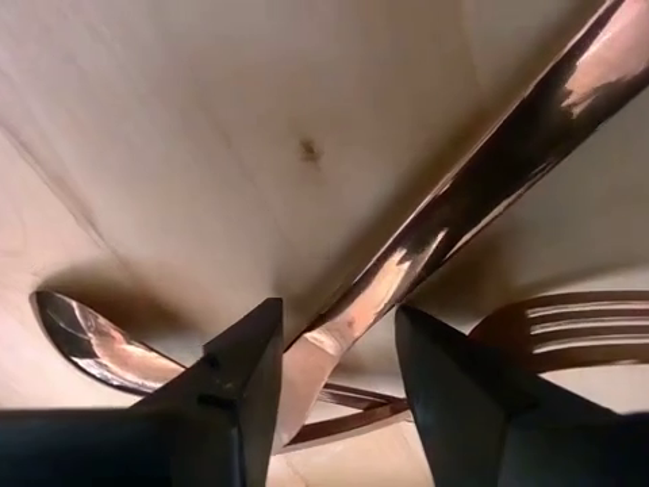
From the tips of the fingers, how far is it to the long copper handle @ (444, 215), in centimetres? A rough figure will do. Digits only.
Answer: 4
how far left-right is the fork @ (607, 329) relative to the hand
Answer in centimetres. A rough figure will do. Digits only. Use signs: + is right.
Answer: 5
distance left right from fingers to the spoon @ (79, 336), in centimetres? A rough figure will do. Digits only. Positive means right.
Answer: -7
